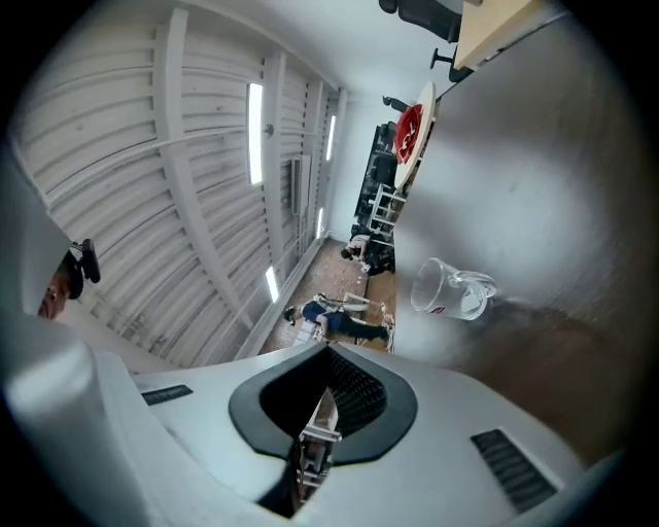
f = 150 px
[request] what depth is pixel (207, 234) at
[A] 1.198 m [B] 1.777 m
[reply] [B] 1.777 m
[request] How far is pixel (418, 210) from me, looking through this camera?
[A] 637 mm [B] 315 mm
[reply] [A] 637 mm
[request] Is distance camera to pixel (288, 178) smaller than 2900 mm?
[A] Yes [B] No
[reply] [B] No
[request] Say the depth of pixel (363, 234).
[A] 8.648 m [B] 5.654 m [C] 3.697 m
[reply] [C] 3.697 m
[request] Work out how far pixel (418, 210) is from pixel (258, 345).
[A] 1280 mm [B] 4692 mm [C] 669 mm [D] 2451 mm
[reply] [B] 4692 mm
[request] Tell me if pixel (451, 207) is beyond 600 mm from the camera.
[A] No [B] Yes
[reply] [A] No
